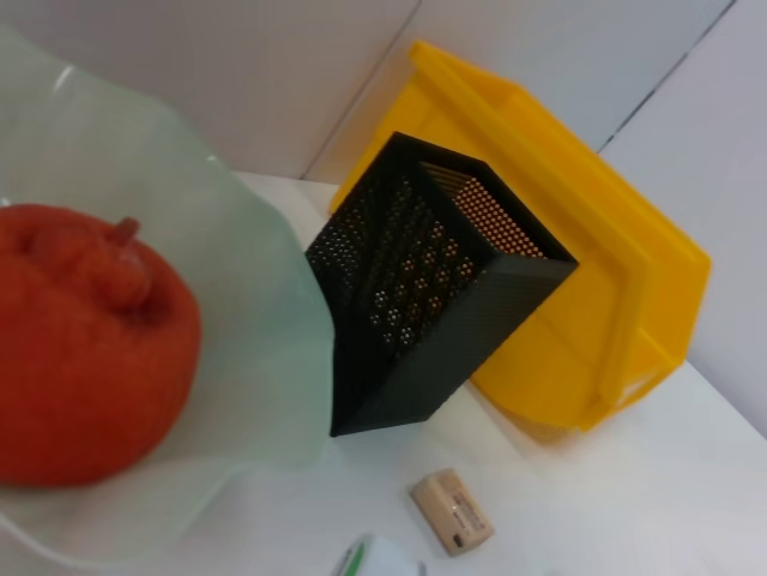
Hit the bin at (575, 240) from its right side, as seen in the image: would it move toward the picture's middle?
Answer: yes
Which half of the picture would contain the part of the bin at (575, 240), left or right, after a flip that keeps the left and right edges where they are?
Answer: right
